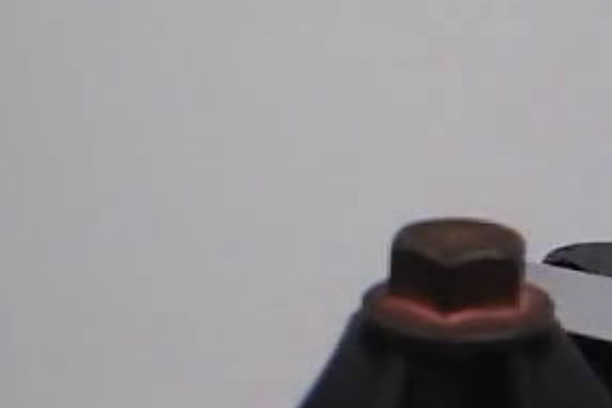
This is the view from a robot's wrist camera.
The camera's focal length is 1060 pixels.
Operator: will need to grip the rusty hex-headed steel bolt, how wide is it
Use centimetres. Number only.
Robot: 1.4
